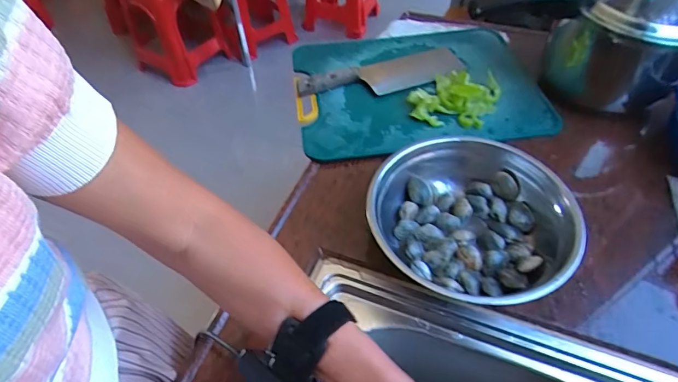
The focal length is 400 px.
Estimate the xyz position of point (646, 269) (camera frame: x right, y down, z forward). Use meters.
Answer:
(0.354, 0.090, 0.462)

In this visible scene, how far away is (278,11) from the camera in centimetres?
235.7

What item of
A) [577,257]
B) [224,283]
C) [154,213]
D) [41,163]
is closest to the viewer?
[41,163]

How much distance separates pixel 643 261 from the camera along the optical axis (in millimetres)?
465

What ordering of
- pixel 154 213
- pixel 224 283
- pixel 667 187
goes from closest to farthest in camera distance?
pixel 154 213
pixel 224 283
pixel 667 187

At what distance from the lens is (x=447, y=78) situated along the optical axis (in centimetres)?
65.4

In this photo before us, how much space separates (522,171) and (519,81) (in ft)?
0.832

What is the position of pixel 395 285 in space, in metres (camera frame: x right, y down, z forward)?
(0.066, 0.110, 0.467)

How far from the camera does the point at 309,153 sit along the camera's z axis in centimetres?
59.2

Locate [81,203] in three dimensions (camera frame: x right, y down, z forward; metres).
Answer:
(-0.158, 0.008, 0.247)

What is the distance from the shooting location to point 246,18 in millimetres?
2172

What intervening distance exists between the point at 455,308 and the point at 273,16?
91.77 inches

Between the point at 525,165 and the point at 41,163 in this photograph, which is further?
the point at 525,165

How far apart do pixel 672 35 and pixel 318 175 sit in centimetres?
48.5

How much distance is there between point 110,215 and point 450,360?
16.02 inches

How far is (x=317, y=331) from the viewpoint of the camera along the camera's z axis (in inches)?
11.15

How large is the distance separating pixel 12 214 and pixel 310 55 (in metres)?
0.641

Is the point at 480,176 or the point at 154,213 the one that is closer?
the point at 154,213

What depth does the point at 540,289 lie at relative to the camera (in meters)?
0.382

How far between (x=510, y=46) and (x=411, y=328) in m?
0.582

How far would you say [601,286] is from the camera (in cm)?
44.4

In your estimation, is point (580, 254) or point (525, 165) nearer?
point (580, 254)

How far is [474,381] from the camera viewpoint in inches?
19.83
